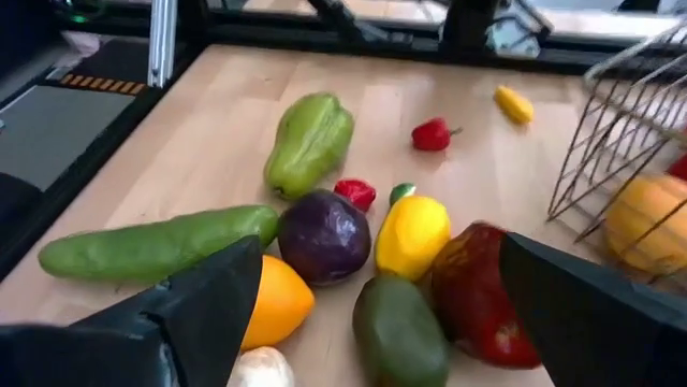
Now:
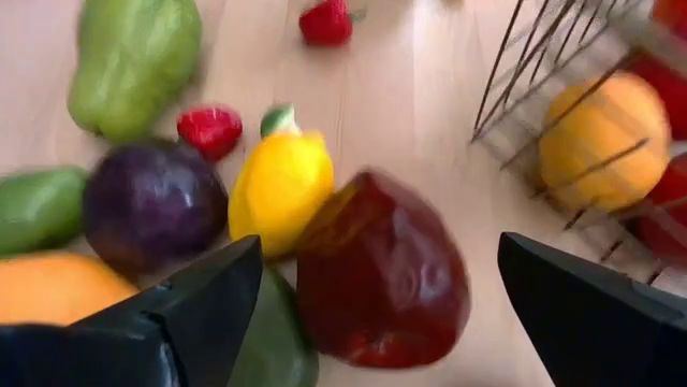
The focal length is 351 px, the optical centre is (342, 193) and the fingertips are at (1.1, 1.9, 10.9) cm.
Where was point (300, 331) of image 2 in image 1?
[441, 327]
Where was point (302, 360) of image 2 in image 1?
[442, 348]
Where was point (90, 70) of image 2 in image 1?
[288, 148]
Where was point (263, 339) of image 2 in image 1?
[414, 325]
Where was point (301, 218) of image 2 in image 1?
[430, 253]
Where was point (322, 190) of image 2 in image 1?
[443, 236]
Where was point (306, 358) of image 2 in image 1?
[448, 348]
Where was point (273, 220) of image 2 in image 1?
[413, 251]
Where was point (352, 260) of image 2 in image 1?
[475, 279]
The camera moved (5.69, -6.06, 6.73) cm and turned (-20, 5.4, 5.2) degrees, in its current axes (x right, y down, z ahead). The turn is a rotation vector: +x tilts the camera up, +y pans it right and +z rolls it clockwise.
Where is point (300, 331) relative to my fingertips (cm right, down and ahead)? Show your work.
In image 1: (441, 327)
Lens distortion: small
Without the rotation = (441, 327) rotated by (20, -5.4, -5.2) degrees = (406, 190)
Parallax in y = 190 − 331 = -141 px
Pixels from centre = 190 − 193 = -3 px
Depth = (focal length × move down − pixels from centre × move ahead) / parallax = (351 × (-6.06) − (-3) × 6.73) / (-141) = (-2127.06 − (-20.19)) / (-141) = -2106.87 / (-141) = 14.9 cm
Right of the camera = (x − centre x) × depth / focal length = (300 − 342) × 14.9 / 351 = -1.8 cm
Down from the camera = (y − centre y) × depth / focal length = (331 − 193) × 14.9 / 351 = 5.9 cm
Offset = (right, down, depth) − fingertips = (-1.8, 5.9, 14.9) − (1.1, 1.9, 10.9) = (-2.9, 4.0, 4.0) cm
Between the fingers? no
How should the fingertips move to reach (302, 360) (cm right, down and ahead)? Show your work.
In image 1: (442, 348)
Lens distortion: small
Without the rotation = (442, 348) rotated by (20, -5.4, -5.2) degrees = (407, 208)
Parallax in y = 208 − 360 = -152 px
Pixels from centre = 208 − 193 = 15 px
Depth = (focal length × move down − pixels from centre × move ahead) / parallax = (351 × (-6.06) − 15 × 6.73) / (-152) = (-2127.06 − 100.95) / (-152) = -2228.01 / (-152) = 14.7 cm
Right of the camera = (x − centre x) × depth / focal length = (302 − 342) × 14.7 / 351 = -1.7 cm
Down from the camera = (y − centre y) × depth / focal length = (360 − 193) × 14.7 / 351 = 7.0 cm
Offset = (right, down, depth) − fingertips = (-1.7, 7.0, 14.7) − (1.1, 1.9, 10.9) = (-2.8, 5.1, 3.8) cm
Between the fingers? no
